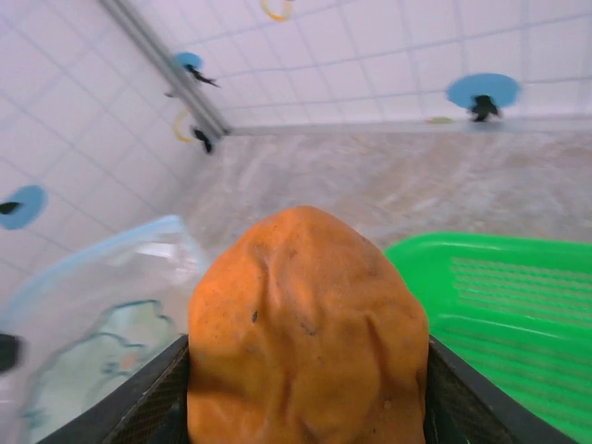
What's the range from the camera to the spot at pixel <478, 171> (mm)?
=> Around 442 mm.
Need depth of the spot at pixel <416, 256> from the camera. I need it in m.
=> Depth: 0.315 m.
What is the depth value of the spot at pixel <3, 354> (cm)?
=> Close to 19.3 cm.
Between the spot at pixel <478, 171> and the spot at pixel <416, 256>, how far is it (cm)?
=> roughly 19.6 cm
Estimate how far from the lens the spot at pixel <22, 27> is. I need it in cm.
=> Roughly 56.1 cm.
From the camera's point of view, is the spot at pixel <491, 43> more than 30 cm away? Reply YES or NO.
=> YES
